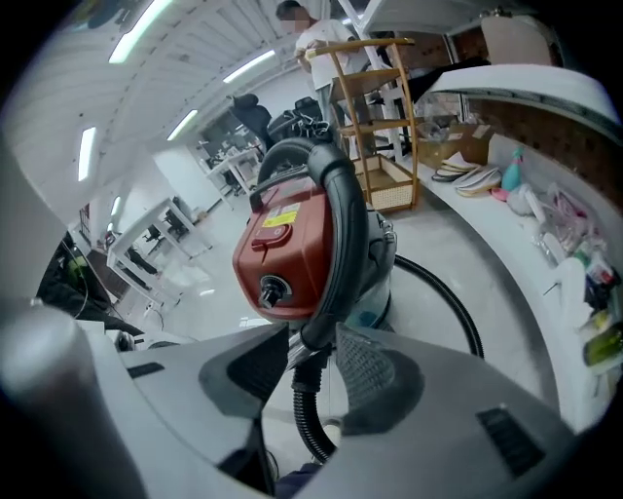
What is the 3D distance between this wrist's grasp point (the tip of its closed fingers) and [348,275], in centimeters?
5.8

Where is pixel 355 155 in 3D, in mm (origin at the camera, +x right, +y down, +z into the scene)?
(443, -900, 1202)

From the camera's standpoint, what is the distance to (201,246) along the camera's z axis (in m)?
1.85

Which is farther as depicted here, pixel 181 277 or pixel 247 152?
pixel 247 152

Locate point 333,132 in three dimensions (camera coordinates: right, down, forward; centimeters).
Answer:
(20.4, -97.8, 100.4)

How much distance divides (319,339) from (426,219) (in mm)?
773

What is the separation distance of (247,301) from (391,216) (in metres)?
0.89

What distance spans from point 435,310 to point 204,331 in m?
1.10

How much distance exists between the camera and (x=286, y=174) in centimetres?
20.9

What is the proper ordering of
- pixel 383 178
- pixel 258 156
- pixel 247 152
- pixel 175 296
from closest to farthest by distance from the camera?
pixel 383 178 < pixel 175 296 < pixel 247 152 < pixel 258 156

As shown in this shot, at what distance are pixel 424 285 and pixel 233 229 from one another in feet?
6.06

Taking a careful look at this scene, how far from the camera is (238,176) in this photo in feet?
6.75

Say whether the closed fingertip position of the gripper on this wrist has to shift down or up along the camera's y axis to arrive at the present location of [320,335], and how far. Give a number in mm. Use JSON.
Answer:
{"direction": "down", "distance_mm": 33}

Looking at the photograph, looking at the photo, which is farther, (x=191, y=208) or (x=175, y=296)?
(x=191, y=208)

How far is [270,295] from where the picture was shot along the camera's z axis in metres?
0.16

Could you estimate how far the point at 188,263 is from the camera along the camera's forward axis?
161.0cm

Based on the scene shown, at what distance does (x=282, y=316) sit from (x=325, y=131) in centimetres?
130.0

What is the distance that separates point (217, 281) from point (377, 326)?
110.3 cm

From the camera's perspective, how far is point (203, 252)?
159.4 centimetres

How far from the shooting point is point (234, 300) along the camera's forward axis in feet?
2.57

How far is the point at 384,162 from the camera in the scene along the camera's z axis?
92.3 cm

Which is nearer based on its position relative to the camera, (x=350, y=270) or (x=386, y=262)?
(x=350, y=270)

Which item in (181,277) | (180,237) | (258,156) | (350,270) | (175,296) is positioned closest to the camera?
(350,270)

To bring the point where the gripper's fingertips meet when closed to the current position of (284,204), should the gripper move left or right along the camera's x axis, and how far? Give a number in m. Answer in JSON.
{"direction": "left", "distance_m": 0.031}

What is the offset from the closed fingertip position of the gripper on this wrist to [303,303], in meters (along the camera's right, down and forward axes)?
(0.001, 0.011, 0.067)

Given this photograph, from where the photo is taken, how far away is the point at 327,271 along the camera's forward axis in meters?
0.15

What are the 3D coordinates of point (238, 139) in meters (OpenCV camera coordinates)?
(-1.778, -2.855, 3.027)
